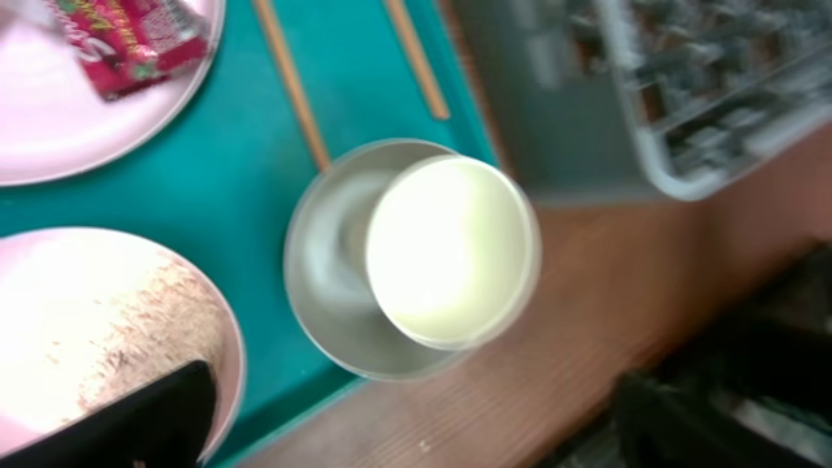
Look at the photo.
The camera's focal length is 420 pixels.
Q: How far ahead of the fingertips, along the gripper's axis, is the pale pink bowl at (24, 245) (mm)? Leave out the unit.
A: 73
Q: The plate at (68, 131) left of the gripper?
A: Yes.
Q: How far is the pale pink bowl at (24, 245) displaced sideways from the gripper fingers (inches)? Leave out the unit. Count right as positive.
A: -6.0
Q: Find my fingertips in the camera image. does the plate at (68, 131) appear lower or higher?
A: Higher.
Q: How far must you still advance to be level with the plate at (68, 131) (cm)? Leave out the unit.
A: 12.2
